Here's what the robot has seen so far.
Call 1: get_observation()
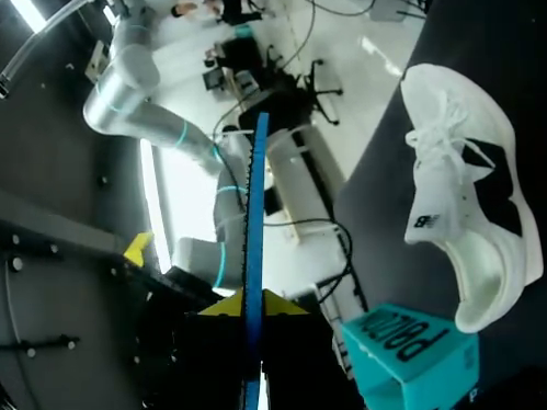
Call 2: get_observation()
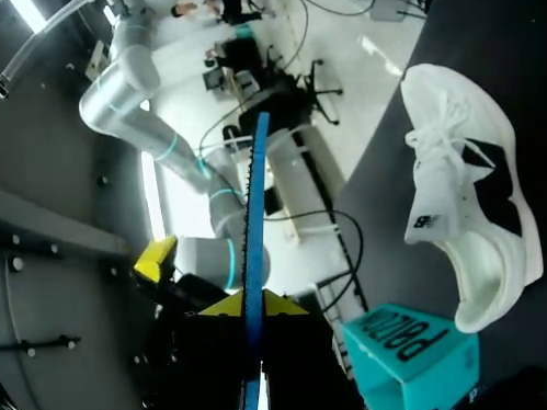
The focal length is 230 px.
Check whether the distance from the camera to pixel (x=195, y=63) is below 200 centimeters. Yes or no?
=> No
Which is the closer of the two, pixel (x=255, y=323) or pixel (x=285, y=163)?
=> Pixel (x=255, y=323)
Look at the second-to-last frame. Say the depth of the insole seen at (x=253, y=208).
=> Roughly 10.2 centimeters
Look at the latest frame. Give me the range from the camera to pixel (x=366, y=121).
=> Roughly 166.7 centimeters
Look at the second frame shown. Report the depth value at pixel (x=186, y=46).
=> Roughly 384.1 centimeters
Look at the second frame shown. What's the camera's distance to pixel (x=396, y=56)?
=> Roughly 100.6 centimeters
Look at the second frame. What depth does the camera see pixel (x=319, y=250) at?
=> Roughly 307.7 centimeters
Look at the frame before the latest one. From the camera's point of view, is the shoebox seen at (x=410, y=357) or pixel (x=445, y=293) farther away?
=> Pixel (x=445, y=293)
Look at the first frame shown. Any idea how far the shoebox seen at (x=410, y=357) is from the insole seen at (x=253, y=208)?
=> Roughly 37.7 centimeters
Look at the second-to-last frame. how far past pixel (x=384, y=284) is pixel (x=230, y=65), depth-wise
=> Roughly 226.8 centimeters
